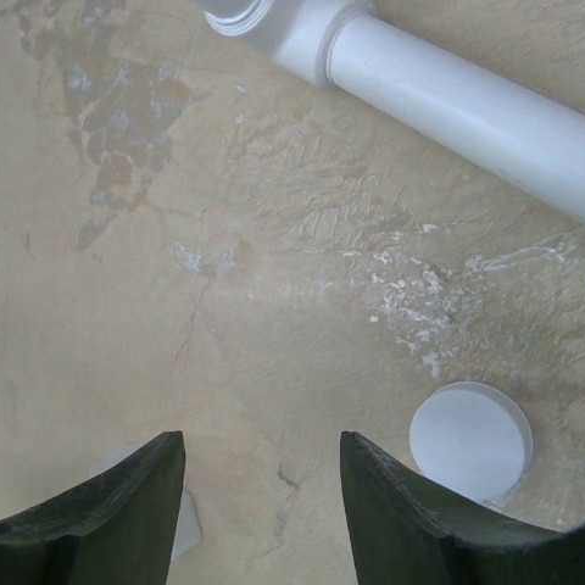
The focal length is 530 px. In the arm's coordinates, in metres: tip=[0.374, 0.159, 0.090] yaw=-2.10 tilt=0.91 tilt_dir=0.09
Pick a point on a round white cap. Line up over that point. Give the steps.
Round white cap: at (471, 438)
Spot straight below the gripper: (377, 382)
Offset right in the picture ≈ 0.039 m
Offset up in the picture ≈ -0.013 m
Picture right, in the arm's axes = (cos(yaw), sin(yaw)) = (cos(-2.10), sin(-2.10)) = (-0.505, -0.863)
Picture up, in the arm's axes = (-sin(yaw), cos(yaw)) = (0.863, -0.505)
Move = offset right × picture right + offset up × picture up = 0.039 × (-0.505, -0.863) + (-0.013) × (0.863, -0.505) = (-0.031, -0.027) m
New position = tip + move = (0.374, 0.159) + (-0.031, -0.027) = (0.343, 0.132) m
Length of the move = √((-0.031)² + (-0.027)²) = 0.041 m
Lined up before moving (within 0.02 m)? 0.041 ≥ 0.02, so no
